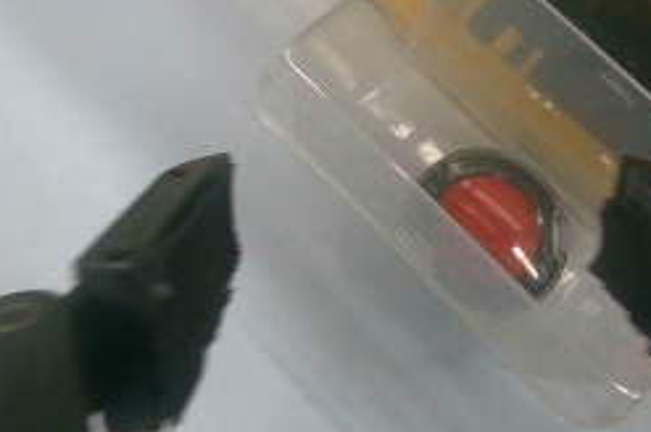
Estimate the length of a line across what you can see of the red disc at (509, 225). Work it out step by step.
True span ≈ 3.7 cm
Endpoints: (464, 180), (536, 253)
Span in the image = √((536 - 464)² + (253 - 180)²) = 103 px
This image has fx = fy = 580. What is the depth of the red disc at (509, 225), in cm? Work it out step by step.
Distance from the camera = focal length × true span / span in the image = 580 × 3.7 / 103 = 20.8 cm
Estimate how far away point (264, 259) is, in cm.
22.8
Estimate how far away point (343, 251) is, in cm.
23.3
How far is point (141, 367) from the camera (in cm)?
6.9
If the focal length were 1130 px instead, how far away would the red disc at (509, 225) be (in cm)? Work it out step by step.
Distance from the camera = focal length × true span / span in the image = 1130 × 3.7 / 103 = 40.6 cm
